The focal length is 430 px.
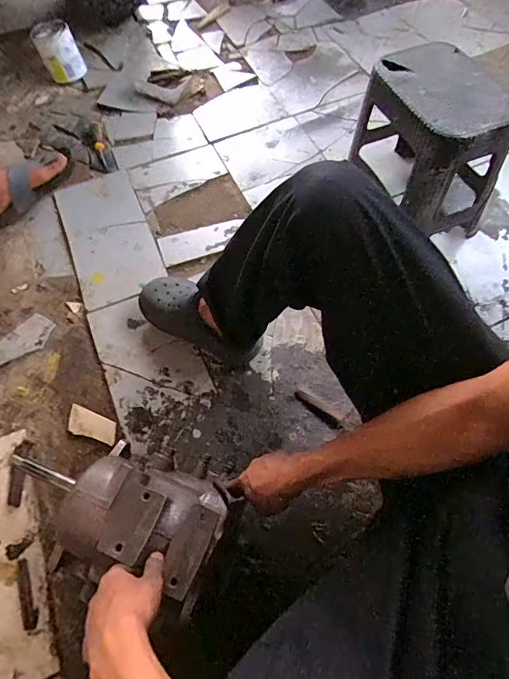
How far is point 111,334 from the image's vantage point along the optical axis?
0.917m

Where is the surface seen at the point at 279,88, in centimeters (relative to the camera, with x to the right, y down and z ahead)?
(7.3, -74.0, 124.0)

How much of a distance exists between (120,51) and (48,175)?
622 millimetres

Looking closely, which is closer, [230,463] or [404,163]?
[230,463]

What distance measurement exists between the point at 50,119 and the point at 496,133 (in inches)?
45.99

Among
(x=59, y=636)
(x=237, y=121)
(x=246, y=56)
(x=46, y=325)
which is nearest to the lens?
(x=59, y=636)

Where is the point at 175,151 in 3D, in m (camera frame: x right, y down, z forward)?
(-0.212, -0.507, 1.153)

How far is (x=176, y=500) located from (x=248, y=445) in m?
0.240

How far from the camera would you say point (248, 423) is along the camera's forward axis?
82.4 centimetres

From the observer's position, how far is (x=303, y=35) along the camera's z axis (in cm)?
133.2

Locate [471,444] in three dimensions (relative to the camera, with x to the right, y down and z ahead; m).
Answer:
(0.202, 0.098, 0.398)

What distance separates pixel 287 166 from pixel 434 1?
1.010 m

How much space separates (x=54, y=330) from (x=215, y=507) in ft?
1.818

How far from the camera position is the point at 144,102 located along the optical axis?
4.081 feet

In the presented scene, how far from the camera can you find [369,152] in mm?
1074

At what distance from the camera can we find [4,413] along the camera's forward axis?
869 mm

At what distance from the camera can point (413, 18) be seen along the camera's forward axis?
1.415 meters

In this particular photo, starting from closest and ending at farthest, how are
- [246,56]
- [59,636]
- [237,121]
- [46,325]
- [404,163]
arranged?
1. [59,636]
2. [46,325]
3. [404,163]
4. [237,121]
5. [246,56]

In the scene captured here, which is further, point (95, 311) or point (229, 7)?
point (229, 7)

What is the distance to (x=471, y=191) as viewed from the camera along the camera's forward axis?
3.248 ft

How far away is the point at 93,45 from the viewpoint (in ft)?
4.338

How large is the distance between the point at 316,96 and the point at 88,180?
2.261 feet

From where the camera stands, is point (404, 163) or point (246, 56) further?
point (246, 56)
